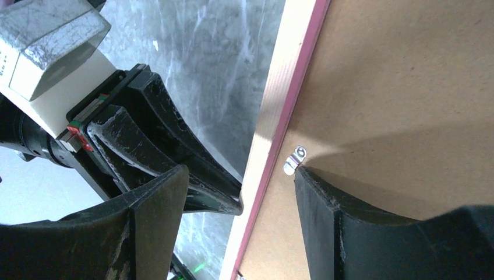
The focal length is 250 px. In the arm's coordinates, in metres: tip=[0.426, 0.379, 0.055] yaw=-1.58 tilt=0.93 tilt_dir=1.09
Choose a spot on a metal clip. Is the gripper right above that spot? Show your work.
Metal clip: at (293, 158)
Going straight down, the gripper lands at: (266, 159)
Error right in the picture ≈ 0.014 m
Error up in the picture ≈ 0.003 m
Picture right, in the arm's axes = (cos(yaw), sin(yaw)) = (cos(-1.58), sin(-1.58)) = (-0.009, -1.000)
Picture up, in the arm's axes = (-sin(yaw), cos(yaw)) = (1.000, -0.009)
Move = error right · picture right + error up · picture up = 0.014 · (-0.009, -1.000) + 0.003 · (1.000, -0.009) = (0.003, -0.014) m
Target = tip + move = (0.426, 0.379) + (0.003, -0.014) = (0.429, 0.365) m
Length of the move = √(0.003² + (-0.014)²) = 0.014 m
Lined up (within 0.02 m)? 0.014 < 0.02, so yes
